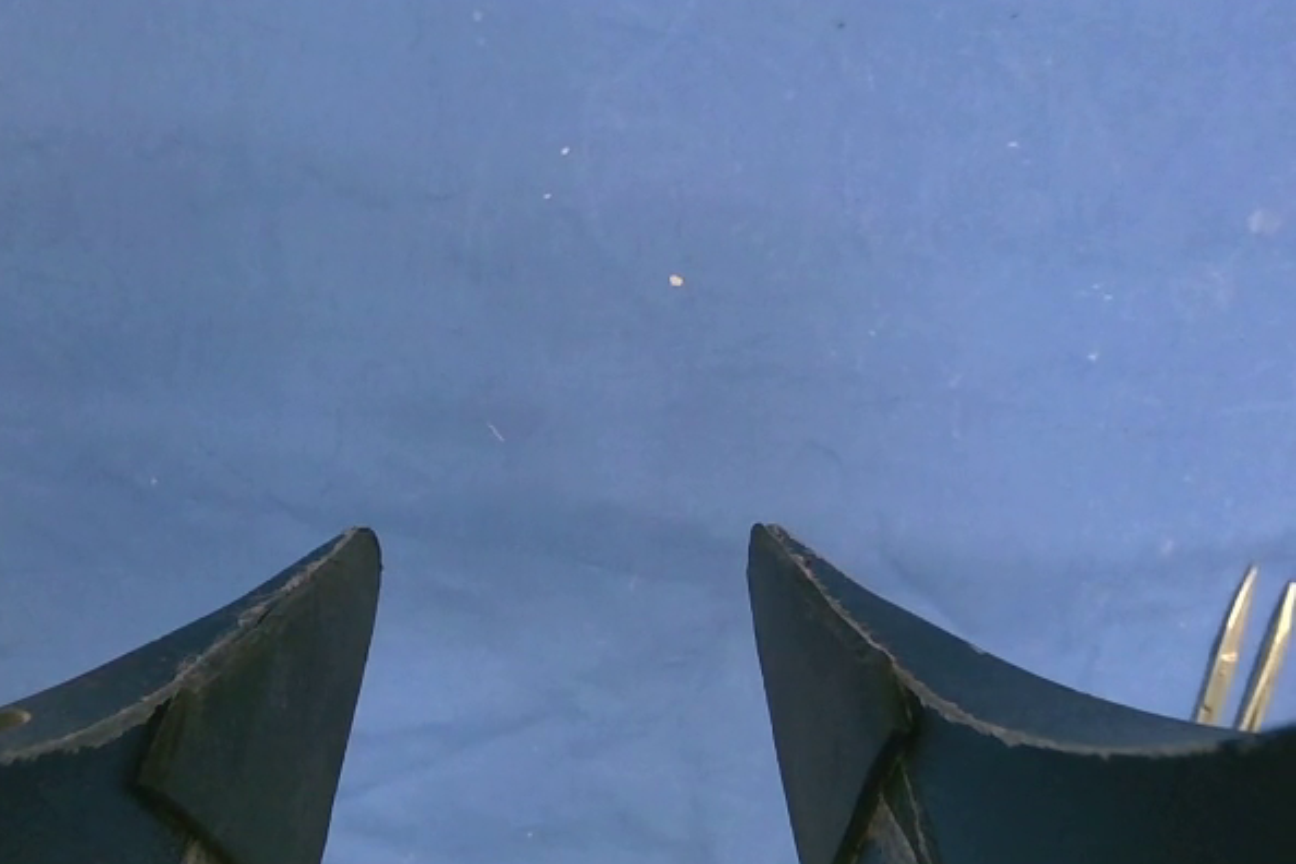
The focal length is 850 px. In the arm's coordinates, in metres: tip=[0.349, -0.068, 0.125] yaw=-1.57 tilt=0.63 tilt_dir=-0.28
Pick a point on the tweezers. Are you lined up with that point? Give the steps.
Tweezers: pixel (1220, 673)
Going straight down, the gripper lands at: (509, 399)
Offset right in the image: about 0.282 m
Offset up in the image: about -0.127 m
Image right, in the arm's axes = (cos(yaw), sin(yaw)) = (cos(-1.57), sin(-1.57)) = (0.001, -1.000)
Image up, in the arm's axes = (-sin(yaw), cos(yaw)) = (1.000, 0.001)
Move = offset right * image right + offset up * image up = 0.282 * (0.001, -1.000) + (-0.127) * (1.000, 0.001) = (-0.127, -0.282) m
Target = tip + move = (0.349, -0.068) + (-0.127, -0.282) = (0.222, -0.350) m
Distance to move = sqrt((-0.127)^2 + (-0.282)^2) = 0.309 m
Lined up (within 0.02 m)? 0.309 >= 0.02, so no
